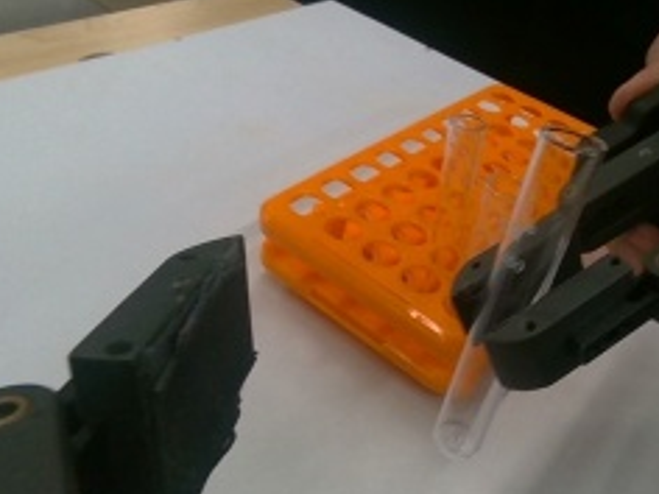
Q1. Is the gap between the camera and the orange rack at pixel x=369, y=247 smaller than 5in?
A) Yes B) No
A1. B) No

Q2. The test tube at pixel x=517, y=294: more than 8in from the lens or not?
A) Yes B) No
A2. B) No

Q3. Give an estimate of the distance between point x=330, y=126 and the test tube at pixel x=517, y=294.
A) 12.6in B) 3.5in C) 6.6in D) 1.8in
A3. A) 12.6in

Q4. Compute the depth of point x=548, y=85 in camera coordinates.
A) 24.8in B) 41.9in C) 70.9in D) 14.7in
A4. B) 41.9in

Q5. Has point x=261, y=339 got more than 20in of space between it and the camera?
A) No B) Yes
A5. A) No

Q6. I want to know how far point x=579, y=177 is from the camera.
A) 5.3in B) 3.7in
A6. A) 5.3in

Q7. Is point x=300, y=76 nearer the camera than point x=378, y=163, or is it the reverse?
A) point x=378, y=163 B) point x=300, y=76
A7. A) point x=378, y=163

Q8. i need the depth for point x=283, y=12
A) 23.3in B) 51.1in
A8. A) 23.3in

